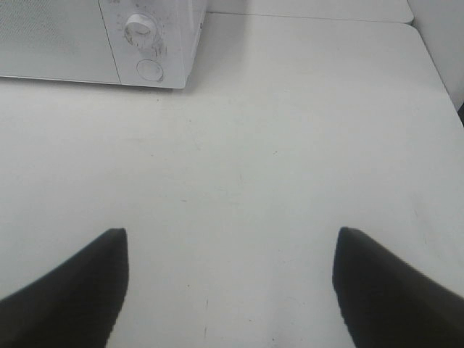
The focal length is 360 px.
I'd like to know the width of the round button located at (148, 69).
4 cm

